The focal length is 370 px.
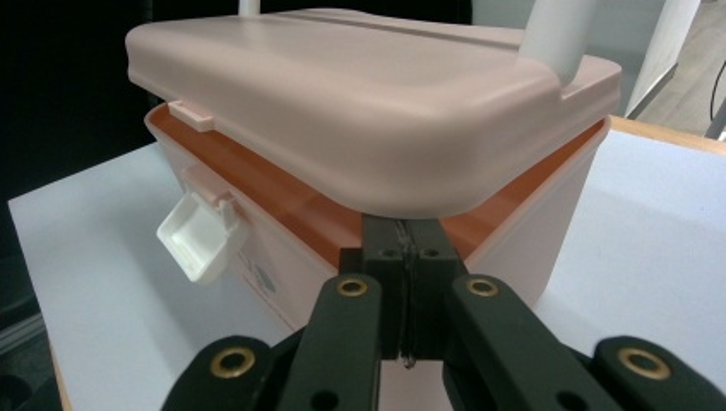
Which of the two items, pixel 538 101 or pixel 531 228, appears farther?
pixel 531 228

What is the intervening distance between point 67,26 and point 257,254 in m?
0.616

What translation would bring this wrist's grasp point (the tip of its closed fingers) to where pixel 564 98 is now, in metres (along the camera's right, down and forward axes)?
(0.056, -0.041, 0.006)

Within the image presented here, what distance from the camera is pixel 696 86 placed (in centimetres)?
182.1

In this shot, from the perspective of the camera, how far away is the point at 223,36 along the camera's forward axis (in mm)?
177

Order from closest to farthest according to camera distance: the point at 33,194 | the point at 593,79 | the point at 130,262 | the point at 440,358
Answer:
1. the point at 440,358
2. the point at 593,79
3. the point at 130,262
4. the point at 33,194

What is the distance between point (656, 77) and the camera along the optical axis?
1664 mm

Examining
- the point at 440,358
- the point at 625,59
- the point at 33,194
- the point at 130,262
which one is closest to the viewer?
the point at 440,358

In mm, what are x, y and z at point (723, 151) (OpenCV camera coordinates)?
(373, -55, 383)

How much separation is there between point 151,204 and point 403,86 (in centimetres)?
35.9

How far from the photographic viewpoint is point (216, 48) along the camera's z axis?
0.497 feet

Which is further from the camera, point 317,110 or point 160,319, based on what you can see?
point 160,319

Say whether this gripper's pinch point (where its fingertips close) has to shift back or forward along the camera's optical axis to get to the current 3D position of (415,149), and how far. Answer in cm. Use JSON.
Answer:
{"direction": "back", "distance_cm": 3.0}

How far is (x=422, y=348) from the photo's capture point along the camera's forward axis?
0.079 metres

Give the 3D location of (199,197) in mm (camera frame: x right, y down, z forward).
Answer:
(-70, -3, 160)

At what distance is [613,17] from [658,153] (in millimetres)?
1360

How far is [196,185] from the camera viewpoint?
6.24 inches

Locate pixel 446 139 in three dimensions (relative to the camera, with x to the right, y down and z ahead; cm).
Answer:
(1.8, -1.4, 8.2)

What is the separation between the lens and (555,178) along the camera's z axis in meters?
0.144

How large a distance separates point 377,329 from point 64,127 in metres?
0.726

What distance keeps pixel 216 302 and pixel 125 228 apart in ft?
0.475

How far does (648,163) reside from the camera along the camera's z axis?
1.139 ft

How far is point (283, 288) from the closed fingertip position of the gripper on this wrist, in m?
0.082

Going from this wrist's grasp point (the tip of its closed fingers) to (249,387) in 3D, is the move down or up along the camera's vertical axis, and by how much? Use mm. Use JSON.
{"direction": "down", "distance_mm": 18}

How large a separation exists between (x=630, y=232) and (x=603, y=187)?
0.186ft

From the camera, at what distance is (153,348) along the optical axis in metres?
0.242

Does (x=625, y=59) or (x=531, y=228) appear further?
(x=625, y=59)
